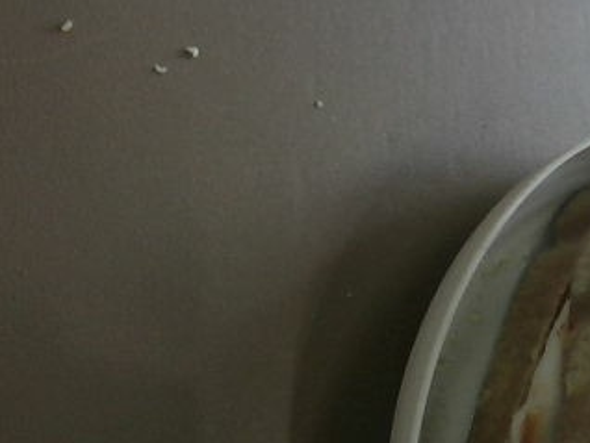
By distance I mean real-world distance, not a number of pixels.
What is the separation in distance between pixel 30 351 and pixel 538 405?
4.81 inches

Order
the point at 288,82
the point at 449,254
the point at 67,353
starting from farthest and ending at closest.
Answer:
1. the point at 449,254
2. the point at 288,82
3. the point at 67,353

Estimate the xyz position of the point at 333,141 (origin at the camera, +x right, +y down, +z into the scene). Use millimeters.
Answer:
(10, -20, 216)

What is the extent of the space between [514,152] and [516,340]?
0.055 m

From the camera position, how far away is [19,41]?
0.582 feet

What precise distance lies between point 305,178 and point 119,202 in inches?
1.85

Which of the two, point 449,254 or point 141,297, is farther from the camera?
point 449,254

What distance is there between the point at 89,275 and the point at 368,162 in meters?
0.077

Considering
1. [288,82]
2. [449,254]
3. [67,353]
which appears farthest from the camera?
[449,254]

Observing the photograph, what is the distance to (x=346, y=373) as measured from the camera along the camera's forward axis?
0.219 m

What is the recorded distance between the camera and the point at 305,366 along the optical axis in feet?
0.697

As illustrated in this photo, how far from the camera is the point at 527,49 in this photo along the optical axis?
0.823 ft

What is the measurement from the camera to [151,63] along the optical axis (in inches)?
7.54

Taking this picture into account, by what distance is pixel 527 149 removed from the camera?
25.1cm

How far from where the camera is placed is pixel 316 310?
0.214m

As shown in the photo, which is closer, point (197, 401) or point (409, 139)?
point (197, 401)

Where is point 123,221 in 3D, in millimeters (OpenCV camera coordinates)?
(-37, 0, 189)

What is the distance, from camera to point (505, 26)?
246mm

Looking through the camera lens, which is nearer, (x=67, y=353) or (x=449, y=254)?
(x=67, y=353)

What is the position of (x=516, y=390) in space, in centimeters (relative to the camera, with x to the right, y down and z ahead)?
(5.8, 4.4, 22.5)

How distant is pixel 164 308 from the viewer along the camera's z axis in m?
0.194

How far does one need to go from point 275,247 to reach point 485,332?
0.228ft

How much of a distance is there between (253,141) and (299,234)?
0.026m
